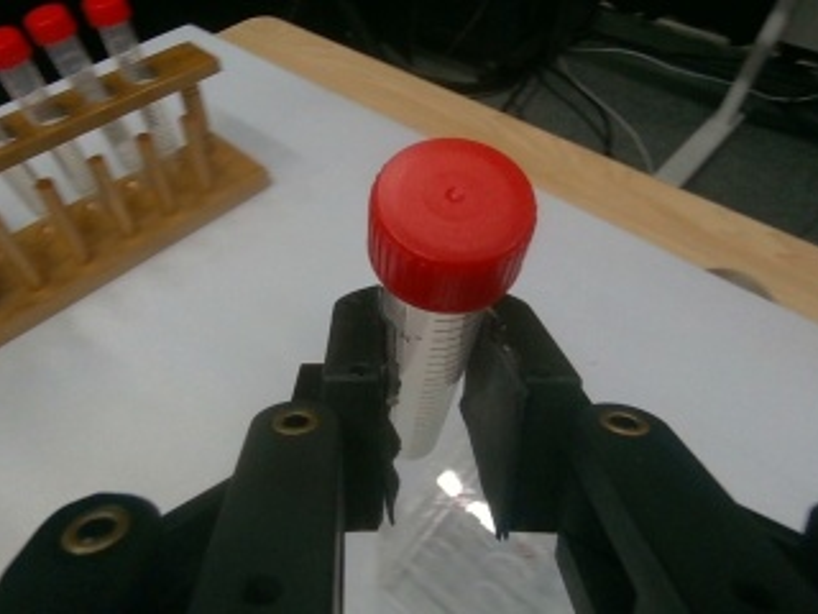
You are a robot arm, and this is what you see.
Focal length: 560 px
### Need depth of the red cap @ (453, 198) from the camera.
[A] 6.1 cm
[B] 2.2 cm
[C] 3.6 cm
A

### need width of the red cap @ (453, 198)
[A] 2.8 cm
[B] 1.8 cm
B

